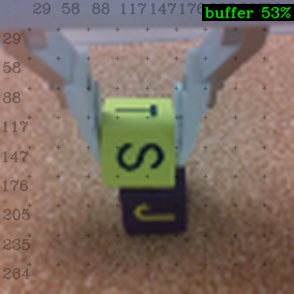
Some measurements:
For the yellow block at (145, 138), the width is 34mm.
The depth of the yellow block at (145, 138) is 179mm.
